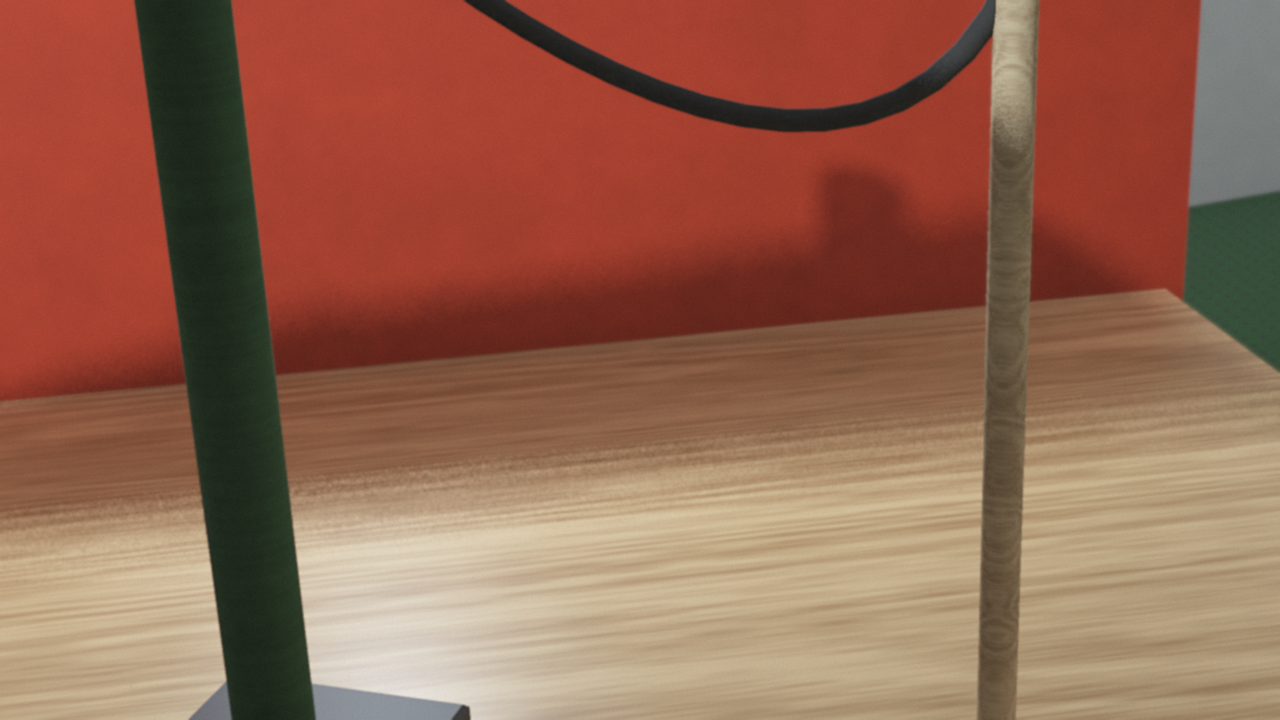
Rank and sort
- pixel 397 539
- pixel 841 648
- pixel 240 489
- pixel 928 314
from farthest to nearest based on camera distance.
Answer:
pixel 928 314
pixel 397 539
pixel 841 648
pixel 240 489

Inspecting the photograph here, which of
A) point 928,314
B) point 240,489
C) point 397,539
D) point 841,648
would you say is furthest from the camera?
point 928,314

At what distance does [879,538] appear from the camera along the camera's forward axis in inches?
34.84

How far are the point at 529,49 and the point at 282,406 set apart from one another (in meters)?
0.244

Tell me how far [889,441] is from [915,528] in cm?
10.3

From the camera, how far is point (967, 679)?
0.764 metres

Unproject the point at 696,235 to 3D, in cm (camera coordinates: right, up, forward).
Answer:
(3.4, 7.4, 113.1)

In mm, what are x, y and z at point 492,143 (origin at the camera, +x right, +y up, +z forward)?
(-84, 124, 1092)

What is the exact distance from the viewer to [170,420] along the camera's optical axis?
105.8 cm

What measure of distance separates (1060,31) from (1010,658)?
0.624 meters

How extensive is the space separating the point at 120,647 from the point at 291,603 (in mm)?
184

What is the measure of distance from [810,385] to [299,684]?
17.96 inches

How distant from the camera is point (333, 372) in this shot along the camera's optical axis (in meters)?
1.118

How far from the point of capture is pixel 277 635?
2.186 ft

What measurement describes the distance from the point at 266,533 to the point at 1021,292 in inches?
10.71

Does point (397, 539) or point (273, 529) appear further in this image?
point (397, 539)

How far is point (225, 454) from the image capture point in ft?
2.098

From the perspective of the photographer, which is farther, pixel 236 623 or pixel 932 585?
pixel 932 585

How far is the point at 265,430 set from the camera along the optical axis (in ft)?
2.108

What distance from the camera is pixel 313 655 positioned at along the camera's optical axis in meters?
0.804

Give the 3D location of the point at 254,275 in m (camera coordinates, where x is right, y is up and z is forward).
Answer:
(-0.127, 0.028, 0.626)

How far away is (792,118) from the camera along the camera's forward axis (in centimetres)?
54.9

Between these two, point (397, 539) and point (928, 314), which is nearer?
point (397, 539)
